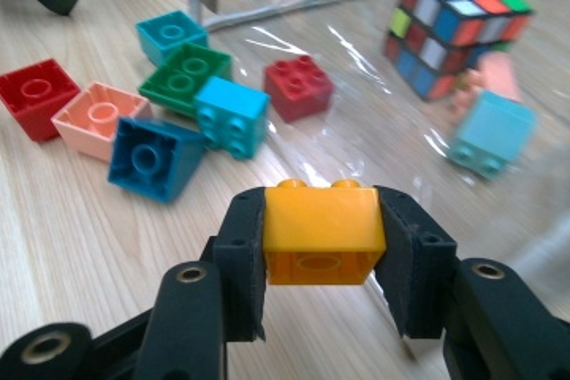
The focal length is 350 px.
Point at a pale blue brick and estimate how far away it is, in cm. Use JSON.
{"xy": [491, 130], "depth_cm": 18.4}
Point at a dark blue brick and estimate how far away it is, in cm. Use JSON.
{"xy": [151, 159], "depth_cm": 16.7}
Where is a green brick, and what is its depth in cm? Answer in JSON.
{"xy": [186, 81], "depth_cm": 18.7}
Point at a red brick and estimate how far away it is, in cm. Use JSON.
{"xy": [32, 89], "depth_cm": 17.6}
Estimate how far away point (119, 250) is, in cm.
15.3
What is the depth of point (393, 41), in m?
0.239
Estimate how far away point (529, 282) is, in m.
0.166
